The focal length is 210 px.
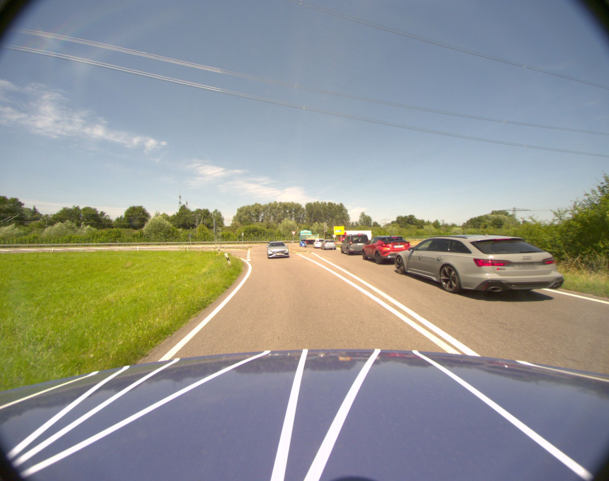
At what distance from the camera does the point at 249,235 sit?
61394 millimetres

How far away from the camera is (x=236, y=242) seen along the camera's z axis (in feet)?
198

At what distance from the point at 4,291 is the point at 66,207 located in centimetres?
9226

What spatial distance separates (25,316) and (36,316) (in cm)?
28

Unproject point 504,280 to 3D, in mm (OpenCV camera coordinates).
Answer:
(4117, 773, 4430)

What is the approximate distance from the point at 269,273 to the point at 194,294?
4514mm

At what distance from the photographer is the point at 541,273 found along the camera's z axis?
440cm

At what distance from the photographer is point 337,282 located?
8143mm

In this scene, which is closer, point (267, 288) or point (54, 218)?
point (267, 288)

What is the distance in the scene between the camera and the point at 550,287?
14.1 ft

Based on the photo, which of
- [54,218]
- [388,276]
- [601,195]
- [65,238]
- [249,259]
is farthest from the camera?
[54,218]

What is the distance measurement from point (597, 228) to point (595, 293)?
10.5m

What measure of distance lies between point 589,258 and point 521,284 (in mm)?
12651

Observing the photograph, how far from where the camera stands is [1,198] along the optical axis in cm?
6769

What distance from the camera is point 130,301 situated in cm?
707

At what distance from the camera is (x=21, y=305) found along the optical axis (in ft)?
24.7

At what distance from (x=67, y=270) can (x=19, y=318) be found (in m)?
13.8

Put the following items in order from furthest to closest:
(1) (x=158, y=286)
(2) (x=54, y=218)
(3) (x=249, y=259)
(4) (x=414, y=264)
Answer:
1. (2) (x=54, y=218)
2. (3) (x=249, y=259)
3. (1) (x=158, y=286)
4. (4) (x=414, y=264)

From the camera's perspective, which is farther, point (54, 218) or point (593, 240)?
point (54, 218)

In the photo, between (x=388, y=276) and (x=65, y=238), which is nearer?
(x=388, y=276)

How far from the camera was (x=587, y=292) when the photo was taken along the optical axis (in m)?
5.23

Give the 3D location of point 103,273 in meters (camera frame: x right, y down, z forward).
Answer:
(-12.84, 1.98, 13.61)

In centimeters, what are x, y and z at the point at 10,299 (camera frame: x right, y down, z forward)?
(-1150, 220, 834)
